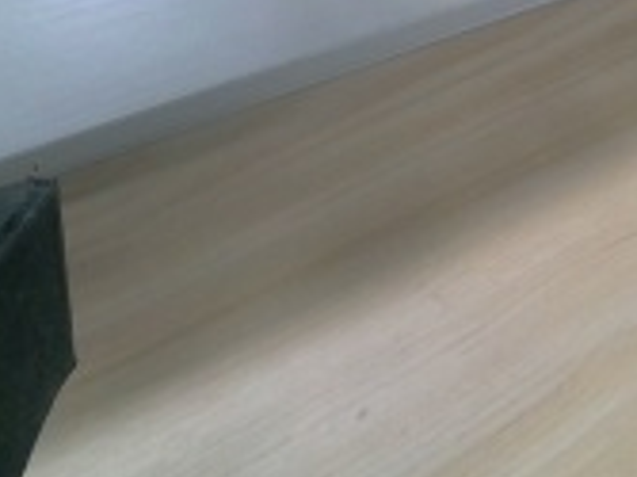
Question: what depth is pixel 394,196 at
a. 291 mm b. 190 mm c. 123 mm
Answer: b.

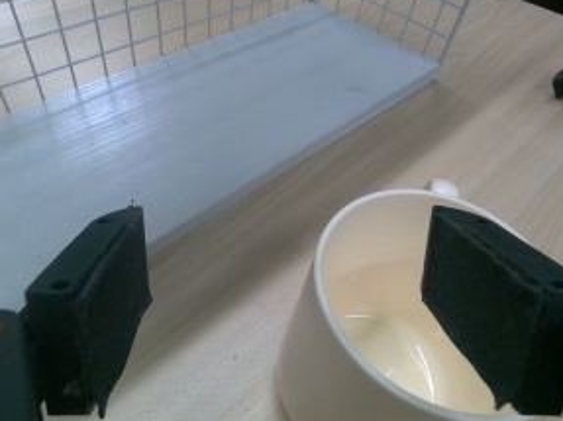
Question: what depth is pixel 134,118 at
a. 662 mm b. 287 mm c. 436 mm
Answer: b.

